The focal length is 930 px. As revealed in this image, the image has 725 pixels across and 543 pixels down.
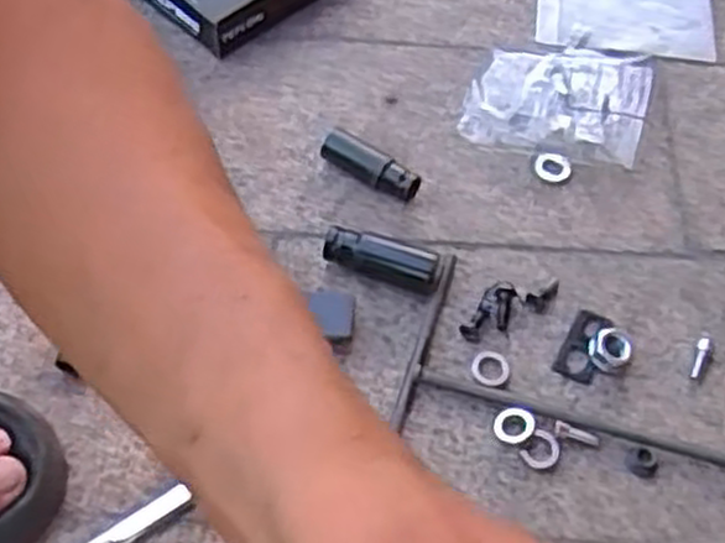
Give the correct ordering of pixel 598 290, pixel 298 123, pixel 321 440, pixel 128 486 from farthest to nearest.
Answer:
1. pixel 298 123
2. pixel 598 290
3. pixel 128 486
4. pixel 321 440

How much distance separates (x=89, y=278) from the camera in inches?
9.91

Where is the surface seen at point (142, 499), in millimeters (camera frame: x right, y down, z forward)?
(-125, 128, 560)

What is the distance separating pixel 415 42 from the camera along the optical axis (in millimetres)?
757

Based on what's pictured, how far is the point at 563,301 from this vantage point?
0.63 m

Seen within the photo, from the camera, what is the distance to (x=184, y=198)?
9.97 inches

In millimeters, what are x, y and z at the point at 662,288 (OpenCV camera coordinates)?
(206, 11, 638)

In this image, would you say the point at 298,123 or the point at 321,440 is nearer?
the point at 321,440

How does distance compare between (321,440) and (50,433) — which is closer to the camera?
(321,440)

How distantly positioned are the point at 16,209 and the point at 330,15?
555 millimetres

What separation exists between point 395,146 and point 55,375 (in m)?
0.29

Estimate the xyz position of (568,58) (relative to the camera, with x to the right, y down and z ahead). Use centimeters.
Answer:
(16.8, -17.3, 73.7)

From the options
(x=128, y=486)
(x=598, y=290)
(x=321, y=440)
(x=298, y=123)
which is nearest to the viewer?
(x=321, y=440)

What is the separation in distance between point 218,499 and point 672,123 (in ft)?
1.91

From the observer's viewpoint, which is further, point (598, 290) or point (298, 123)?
point (298, 123)

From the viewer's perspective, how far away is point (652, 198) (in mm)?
677

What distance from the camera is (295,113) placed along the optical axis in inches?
28.38

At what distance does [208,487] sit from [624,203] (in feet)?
1.67

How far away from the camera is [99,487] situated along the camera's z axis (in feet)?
1.85

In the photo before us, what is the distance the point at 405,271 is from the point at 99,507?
23.0 centimetres

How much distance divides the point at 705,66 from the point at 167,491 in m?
0.53

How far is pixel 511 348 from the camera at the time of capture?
2.011 feet

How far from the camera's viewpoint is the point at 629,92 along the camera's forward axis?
2.358 feet
